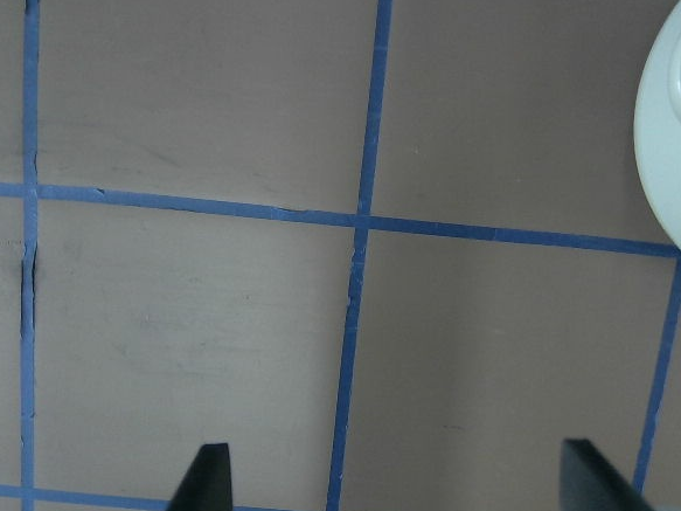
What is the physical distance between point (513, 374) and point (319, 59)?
27.3 cm

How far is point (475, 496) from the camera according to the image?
42.7cm

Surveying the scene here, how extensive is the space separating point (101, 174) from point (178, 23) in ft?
0.390

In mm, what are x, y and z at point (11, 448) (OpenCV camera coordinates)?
(-257, 150, 424)

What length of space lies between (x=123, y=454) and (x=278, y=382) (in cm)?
13.6

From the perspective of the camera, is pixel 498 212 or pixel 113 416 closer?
pixel 498 212

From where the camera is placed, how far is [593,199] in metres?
0.389

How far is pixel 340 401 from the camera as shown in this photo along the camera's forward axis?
41.6cm

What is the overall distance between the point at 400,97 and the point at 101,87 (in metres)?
0.209

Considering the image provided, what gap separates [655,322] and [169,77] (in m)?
0.398

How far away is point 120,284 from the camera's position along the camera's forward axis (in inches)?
15.85

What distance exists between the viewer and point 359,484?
42.6 centimetres

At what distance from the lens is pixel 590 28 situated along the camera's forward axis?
371 millimetres

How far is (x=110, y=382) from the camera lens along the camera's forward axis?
1.361 feet

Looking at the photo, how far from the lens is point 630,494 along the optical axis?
0.374 feet

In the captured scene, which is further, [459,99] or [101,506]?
[101,506]

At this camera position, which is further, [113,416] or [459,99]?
[113,416]

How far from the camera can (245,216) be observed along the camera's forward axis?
0.394m

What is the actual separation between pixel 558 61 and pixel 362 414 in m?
0.295

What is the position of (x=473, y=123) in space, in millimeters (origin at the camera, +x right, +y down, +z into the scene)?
(95, -94, 382)

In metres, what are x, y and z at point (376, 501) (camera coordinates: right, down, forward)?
(0.029, 0.195, 0.428)
